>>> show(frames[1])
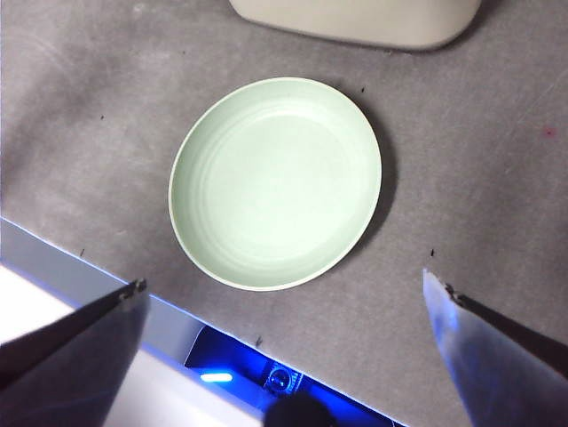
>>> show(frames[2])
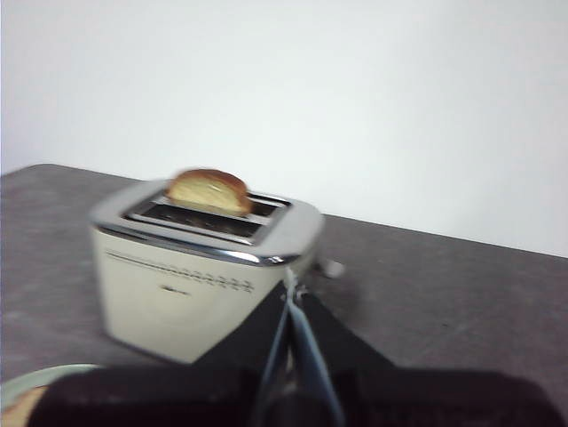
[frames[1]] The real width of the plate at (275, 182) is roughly 19.8 cm.
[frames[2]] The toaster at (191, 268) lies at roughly 40.2 cm from the camera.
